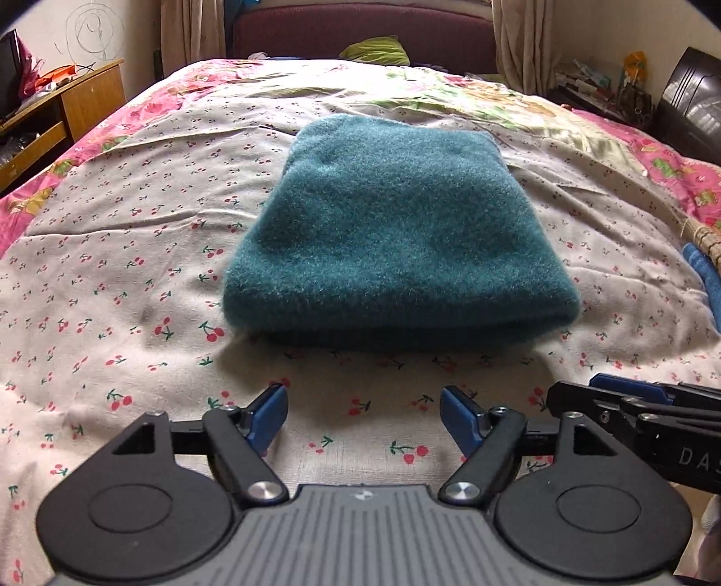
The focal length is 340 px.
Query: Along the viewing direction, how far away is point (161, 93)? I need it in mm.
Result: The camera is 674 millimetres from point (161, 93).
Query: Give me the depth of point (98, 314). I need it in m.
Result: Close to 0.210 metres.
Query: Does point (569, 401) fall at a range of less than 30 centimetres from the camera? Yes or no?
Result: yes
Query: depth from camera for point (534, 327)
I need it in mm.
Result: I'd estimate 192 millimetres.
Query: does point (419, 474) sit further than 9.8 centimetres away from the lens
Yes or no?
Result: yes
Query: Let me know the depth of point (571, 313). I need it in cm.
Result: Point (571, 313) sits about 18.3 centimetres away.
